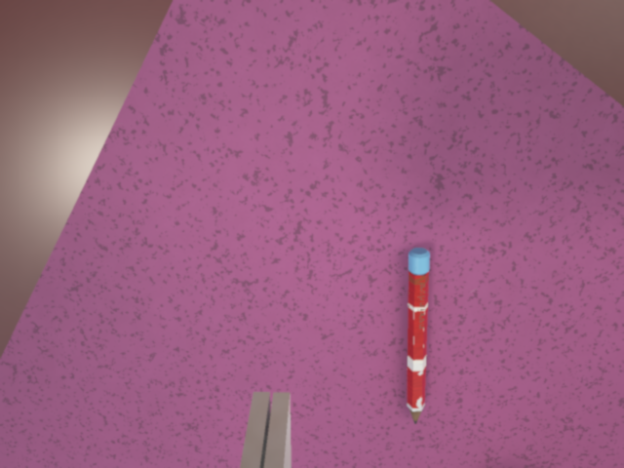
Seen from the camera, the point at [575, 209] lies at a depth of 7.0 inches.
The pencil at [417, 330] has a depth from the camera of 7.7 inches.
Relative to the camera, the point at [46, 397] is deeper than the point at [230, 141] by 2.1 inches.
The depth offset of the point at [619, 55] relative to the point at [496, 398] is -2.4 inches.
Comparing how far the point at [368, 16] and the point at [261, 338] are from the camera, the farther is the point at [261, 338].
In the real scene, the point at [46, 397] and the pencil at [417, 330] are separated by 6.7 inches, point to point.
